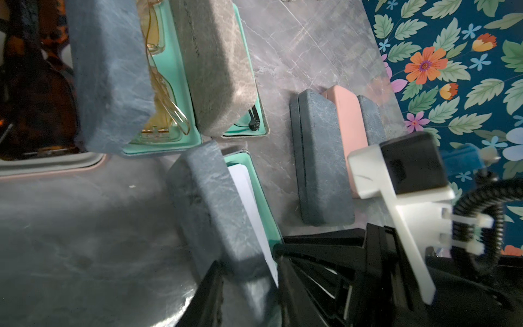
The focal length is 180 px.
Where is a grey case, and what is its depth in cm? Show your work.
Location: (322, 175)
Endpoints: (312, 90), (328, 224)
Apparent size = sqrt((328 - 312)**2 + (224 - 90)**2) = 135 px
True size ~ 15.6 cm
Depth = focal length * true size / apparent size = 180 * 15.6 / 135 = 20.8 cm
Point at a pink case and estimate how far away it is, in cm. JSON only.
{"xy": [346, 101], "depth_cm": 28.8}
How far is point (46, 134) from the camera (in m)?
0.11
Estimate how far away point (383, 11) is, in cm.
56.6
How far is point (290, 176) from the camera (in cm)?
23.0
